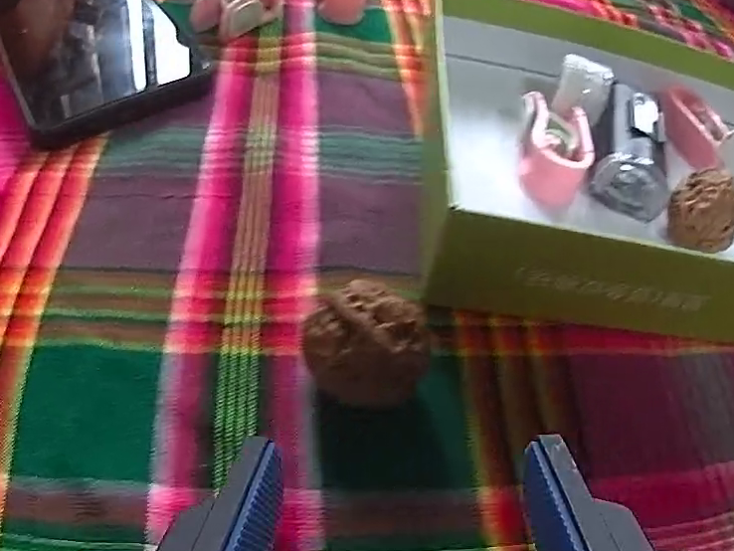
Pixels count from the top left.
**To drag the black phone toward the middle of the image, which side of it do you hold, right or left?
[A] left
[B] right**
[B]

**Sorting the image centre and the black phone by x ascending, which comes first, the centre or the object?
[A] the object
[B] the centre**
[A]

**If the lens is focused on the brown walnut, should I tell the photographer to turn the focus farther or nearer to sharpen the black phone?
[A] nearer
[B] farther**
[B]

**Lowering the maximum range of a depth filter until one of the brown walnut or the black phone is dropped, which goes first?
[A] the brown walnut
[B] the black phone**
[B]

